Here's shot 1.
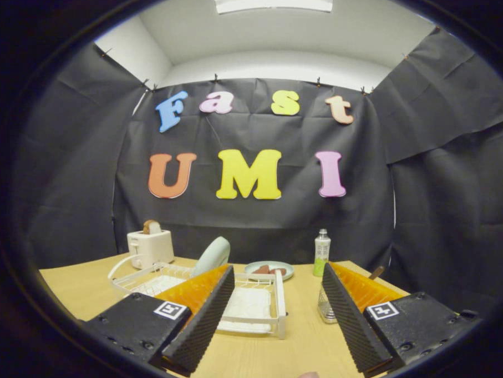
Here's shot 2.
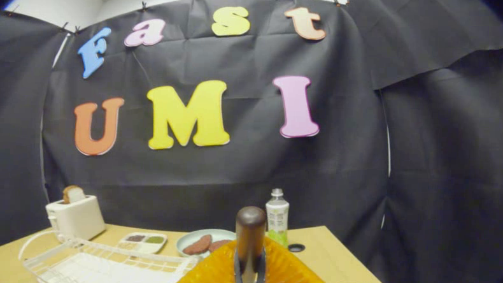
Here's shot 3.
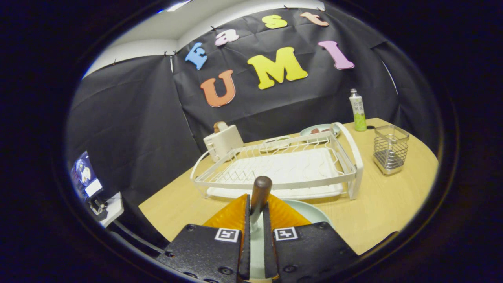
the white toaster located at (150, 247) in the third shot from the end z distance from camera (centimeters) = 56.7
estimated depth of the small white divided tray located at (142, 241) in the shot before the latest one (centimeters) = 54.2
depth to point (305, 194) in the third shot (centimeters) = 22.9
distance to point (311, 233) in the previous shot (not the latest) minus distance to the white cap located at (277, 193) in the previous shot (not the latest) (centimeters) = 8.6
